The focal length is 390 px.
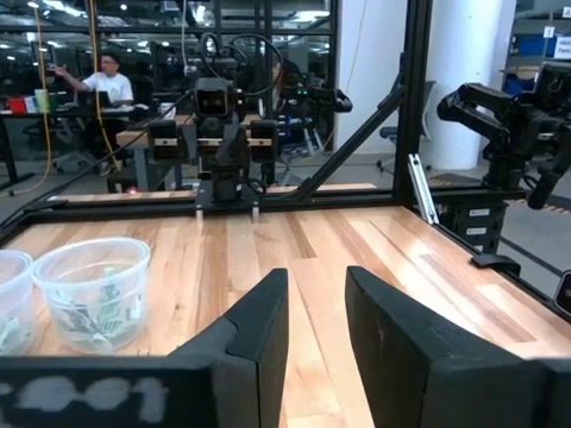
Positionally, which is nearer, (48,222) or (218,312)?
(218,312)

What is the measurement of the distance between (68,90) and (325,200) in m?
3.566

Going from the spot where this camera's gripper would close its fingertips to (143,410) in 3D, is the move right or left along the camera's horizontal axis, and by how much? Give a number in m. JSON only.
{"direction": "left", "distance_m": 0.024}

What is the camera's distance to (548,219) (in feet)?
9.574

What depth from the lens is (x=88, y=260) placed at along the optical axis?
0.395m

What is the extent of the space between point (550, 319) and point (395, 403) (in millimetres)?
450

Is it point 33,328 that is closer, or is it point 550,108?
point 33,328

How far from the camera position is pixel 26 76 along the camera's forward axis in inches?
142.72

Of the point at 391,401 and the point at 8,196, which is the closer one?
the point at 391,401

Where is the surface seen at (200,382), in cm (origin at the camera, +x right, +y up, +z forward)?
(-0.8, -1.6, 3.5)

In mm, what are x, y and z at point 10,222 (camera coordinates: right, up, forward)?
(-480, -16, 665)

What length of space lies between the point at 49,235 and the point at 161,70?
11.105 ft

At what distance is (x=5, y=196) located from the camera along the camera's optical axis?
3.321 metres

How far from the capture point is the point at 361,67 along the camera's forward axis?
13.801ft

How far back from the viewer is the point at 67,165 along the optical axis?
12.025 feet

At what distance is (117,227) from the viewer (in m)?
0.686

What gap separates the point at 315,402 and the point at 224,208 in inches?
18.54

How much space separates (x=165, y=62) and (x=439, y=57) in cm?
262.6

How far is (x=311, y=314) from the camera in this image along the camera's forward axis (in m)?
0.428

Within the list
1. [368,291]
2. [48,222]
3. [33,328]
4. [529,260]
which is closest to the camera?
[368,291]

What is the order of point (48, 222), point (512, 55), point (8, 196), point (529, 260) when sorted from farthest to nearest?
point (512, 55), point (8, 196), point (529, 260), point (48, 222)

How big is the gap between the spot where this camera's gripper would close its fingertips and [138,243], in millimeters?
328

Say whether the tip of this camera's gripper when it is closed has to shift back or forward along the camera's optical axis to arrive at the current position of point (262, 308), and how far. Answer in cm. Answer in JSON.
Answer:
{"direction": "back", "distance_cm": 3.1}

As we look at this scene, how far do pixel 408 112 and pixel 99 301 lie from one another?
2.068 feet

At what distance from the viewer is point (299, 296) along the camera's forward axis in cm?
46.9

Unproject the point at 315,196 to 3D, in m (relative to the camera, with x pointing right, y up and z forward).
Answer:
(0.063, 0.036, 0.805)

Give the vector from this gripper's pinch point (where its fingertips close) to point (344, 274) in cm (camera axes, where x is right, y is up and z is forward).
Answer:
(6.9, -6.1, 41.3)
